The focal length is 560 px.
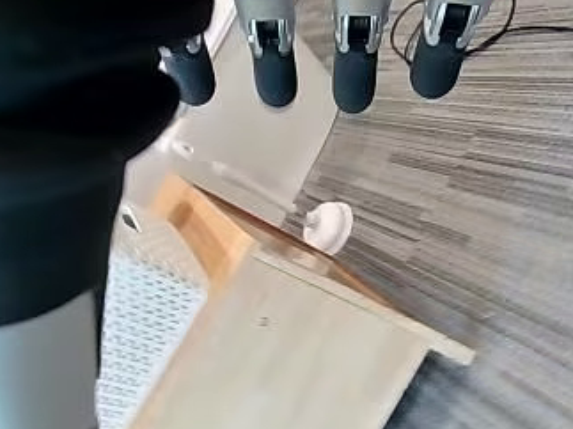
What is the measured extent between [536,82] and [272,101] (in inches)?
33.15

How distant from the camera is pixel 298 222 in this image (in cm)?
128.3

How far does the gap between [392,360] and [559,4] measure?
66.8cm

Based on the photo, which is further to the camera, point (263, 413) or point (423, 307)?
point (423, 307)

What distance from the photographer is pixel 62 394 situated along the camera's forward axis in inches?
3.15

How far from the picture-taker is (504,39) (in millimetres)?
1009

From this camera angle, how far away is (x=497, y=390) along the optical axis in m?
0.716

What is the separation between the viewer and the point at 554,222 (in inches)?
30.29

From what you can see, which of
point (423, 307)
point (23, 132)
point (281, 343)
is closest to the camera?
point (23, 132)

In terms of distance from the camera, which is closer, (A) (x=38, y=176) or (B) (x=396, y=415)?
(A) (x=38, y=176)

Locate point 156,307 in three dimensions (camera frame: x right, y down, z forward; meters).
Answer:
(-0.136, 0.099, 0.592)

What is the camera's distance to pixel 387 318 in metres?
0.723

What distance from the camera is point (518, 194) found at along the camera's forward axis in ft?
2.744

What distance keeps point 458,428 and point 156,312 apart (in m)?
0.437

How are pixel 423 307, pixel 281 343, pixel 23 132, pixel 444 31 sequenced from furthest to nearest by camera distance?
pixel 423 307 → pixel 281 343 → pixel 444 31 → pixel 23 132

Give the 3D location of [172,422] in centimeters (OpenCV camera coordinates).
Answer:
(-12.8, 23.7, 63.1)

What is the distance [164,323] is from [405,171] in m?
0.624

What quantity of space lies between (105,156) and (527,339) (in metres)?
0.757

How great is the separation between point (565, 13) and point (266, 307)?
71.5 centimetres

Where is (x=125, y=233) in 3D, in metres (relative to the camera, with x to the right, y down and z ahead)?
(-0.172, 0.020, 0.602)

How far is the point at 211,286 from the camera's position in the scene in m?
0.611

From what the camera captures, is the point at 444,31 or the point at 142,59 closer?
the point at 142,59

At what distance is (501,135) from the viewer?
2.998 ft
